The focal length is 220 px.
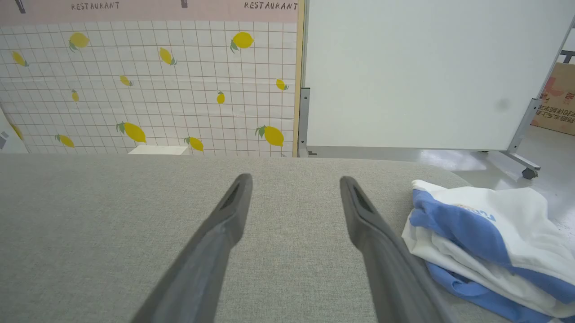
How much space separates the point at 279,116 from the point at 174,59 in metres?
0.433

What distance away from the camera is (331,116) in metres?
1.069

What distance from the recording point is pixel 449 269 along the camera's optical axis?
0.678 feet

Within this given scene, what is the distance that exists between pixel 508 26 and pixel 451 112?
0.403 m

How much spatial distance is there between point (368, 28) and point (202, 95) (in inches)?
28.26

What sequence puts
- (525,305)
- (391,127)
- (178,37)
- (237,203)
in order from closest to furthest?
(237,203) → (525,305) → (178,37) → (391,127)

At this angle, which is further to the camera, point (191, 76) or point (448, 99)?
point (448, 99)

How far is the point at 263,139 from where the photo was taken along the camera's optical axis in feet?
3.102

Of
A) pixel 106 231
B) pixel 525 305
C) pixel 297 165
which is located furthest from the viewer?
pixel 297 165

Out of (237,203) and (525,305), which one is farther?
(525,305)

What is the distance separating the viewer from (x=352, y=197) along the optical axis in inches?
3.63

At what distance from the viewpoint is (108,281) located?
197 mm

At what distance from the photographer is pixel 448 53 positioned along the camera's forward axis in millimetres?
934

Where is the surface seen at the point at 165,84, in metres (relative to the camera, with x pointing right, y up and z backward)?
(-0.463, 0.294, -0.832)

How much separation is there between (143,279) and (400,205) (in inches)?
12.56

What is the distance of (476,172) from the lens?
112.3 cm

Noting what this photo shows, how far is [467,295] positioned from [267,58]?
31.82 inches

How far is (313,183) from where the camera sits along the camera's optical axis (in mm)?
355

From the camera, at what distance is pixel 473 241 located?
191mm

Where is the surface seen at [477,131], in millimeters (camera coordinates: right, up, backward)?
(970, 152, -1108)

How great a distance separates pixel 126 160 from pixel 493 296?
55.0cm

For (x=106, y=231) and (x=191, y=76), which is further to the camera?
(x=191, y=76)

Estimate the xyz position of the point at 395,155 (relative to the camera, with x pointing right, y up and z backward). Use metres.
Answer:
(0.595, 0.032, -1.222)
